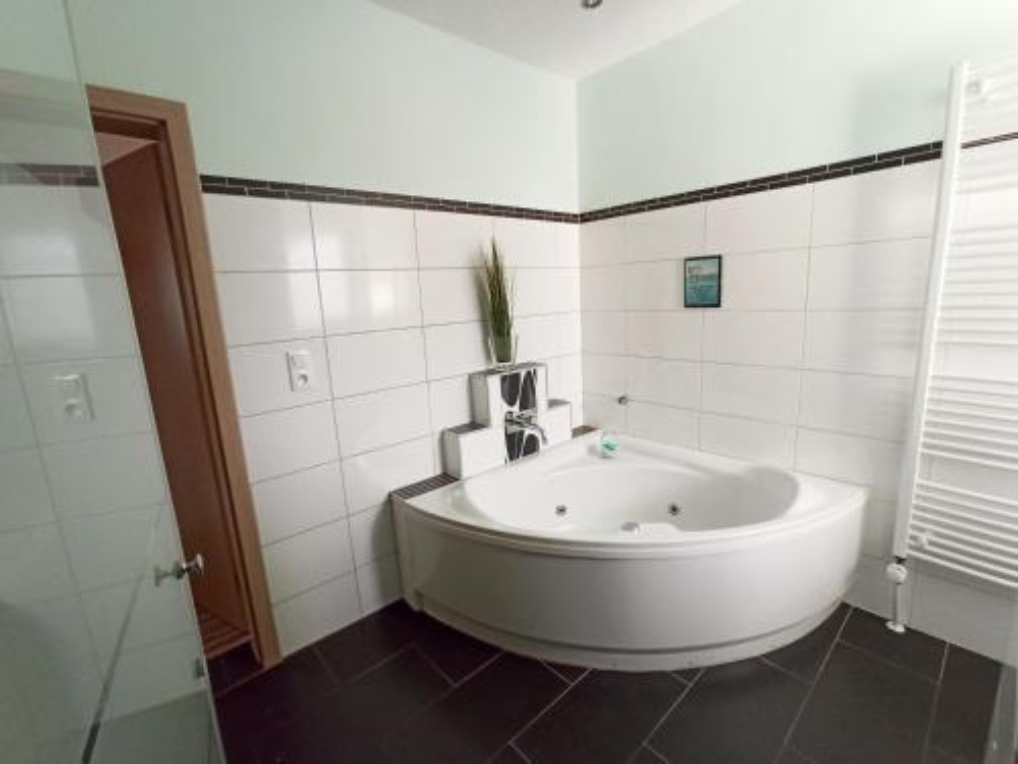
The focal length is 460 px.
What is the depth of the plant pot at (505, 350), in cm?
230.9
